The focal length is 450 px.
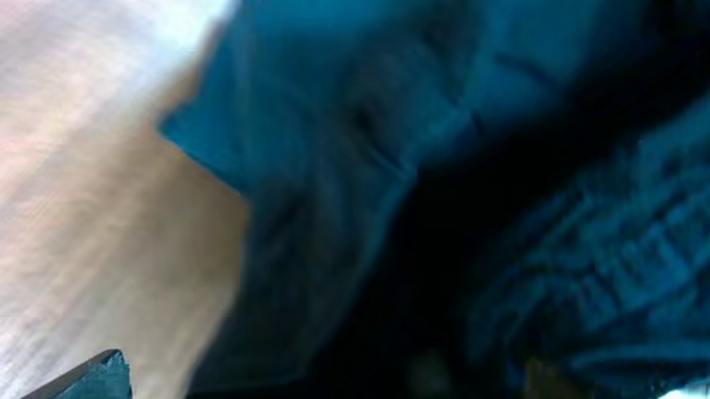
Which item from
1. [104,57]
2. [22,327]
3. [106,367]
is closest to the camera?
[106,367]

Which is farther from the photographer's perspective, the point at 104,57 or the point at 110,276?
the point at 104,57

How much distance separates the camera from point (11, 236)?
22.5 centimetres

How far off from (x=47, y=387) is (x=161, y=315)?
0.654ft

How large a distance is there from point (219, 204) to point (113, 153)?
0.230 ft

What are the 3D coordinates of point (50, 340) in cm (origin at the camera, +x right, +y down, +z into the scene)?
(-16.1, 7.4, 22.5)

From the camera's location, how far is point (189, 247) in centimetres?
27.3

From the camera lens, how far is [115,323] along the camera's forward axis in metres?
0.242

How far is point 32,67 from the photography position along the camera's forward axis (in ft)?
0.810

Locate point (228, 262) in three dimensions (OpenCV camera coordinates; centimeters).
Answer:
(-8.2, 4.0, 28.3)

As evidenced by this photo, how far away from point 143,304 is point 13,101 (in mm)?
134

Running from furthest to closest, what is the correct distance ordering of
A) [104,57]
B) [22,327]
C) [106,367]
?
[104,57]
[22,327]
[106,367]

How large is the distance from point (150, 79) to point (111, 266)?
0.120m

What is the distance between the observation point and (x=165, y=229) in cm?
26.7

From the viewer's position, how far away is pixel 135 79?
0.276 m

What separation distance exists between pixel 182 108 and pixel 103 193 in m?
0.070

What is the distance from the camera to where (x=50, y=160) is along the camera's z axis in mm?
242

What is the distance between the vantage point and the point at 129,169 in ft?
0.863

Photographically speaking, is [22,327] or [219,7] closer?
[22,327]

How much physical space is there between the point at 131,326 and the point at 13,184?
0.099 m

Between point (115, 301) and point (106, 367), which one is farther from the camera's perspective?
point (115, 301)

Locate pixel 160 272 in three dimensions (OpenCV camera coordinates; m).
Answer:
(-0.116, 0.043, 0.261)

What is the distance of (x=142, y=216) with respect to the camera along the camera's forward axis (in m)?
0.262
